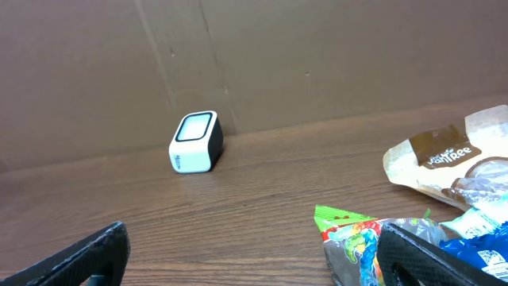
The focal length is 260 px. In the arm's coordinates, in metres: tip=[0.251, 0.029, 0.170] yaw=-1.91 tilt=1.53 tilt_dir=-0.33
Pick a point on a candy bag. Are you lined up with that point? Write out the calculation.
Candy bag: pixel (448, 162)
Going straight down, the gripper lands: below the image
Gap right in the image ≈ 0.217 m
Gap up in the image ≈ 0.208 m
Image right, in the arm's axes = (cos(yaw), sin(yaw)) = (cos(-1.91), sin(-1.91)) = (-0.333, -0.943)
Image up, in the arm's axes = (-sin(yaw), cos(yaw)) = (0.943, -0.333)
Move = gap right × image right + gap up × image up = 0.217 × (-0.333, -0.943) + 0.208 × (0.943, -0.333) = (0.124, -0.274) m
Goal = tip + move = (0.251, 0.029) + (0.124, -0.274) = (0.375, -0.245) m
Distance to move = √(0.124² + (-0.274)²) = 0.301 m
Lined up (within 0.02 m)? 0.301 ≥ 0.02, so no
